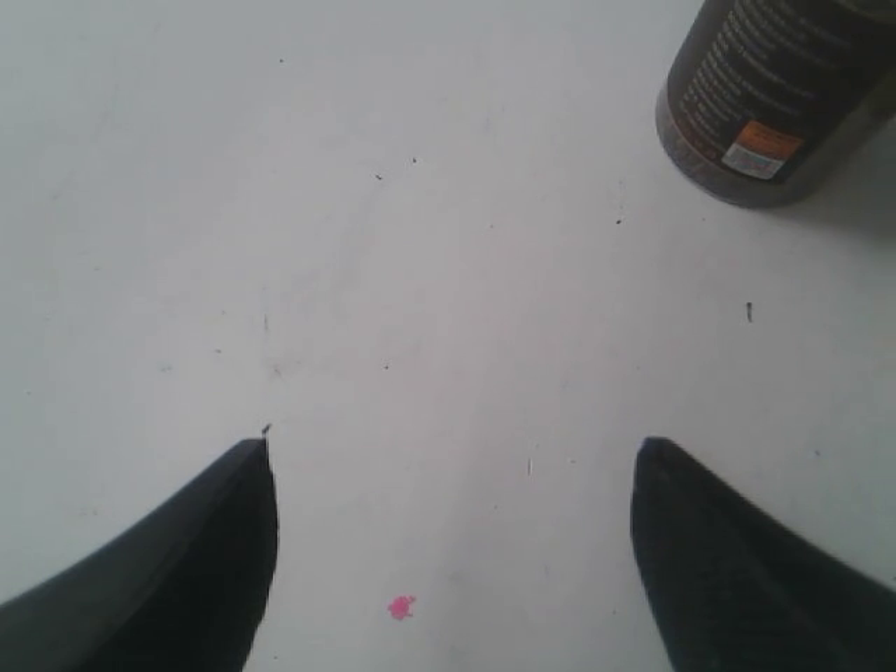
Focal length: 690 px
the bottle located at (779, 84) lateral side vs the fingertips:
right
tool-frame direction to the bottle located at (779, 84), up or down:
up
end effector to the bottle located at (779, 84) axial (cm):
11.5
